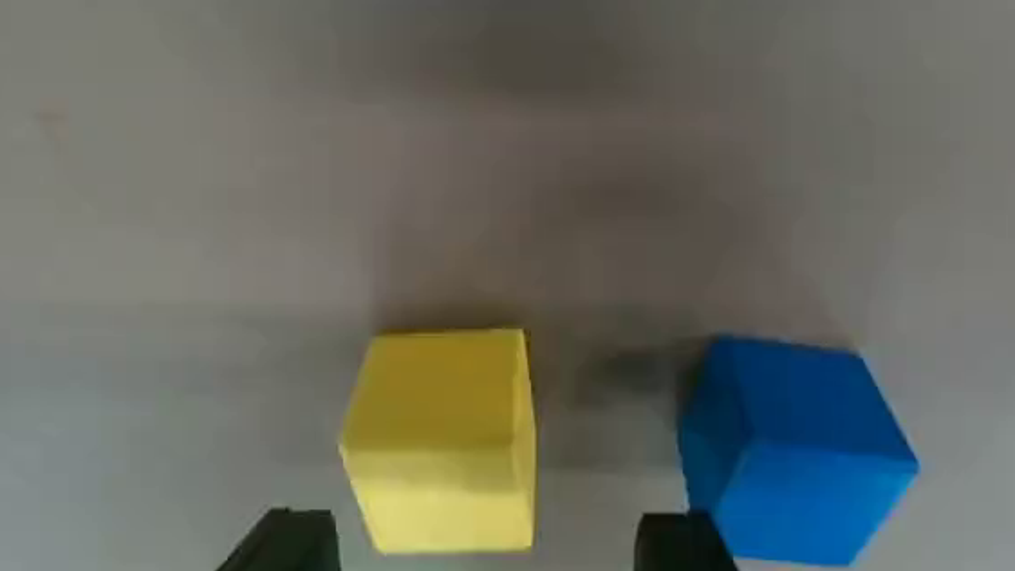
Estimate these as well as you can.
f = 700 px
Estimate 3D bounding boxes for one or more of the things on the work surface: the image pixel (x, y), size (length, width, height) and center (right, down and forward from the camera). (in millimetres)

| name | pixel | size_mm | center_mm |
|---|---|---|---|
| yellow cube | [437, 439] | [49, 47, 50] | [-16, 44, 212] |
| blue cube | [793, 452] | [48, 45, 50] | [82, 47, 208] |

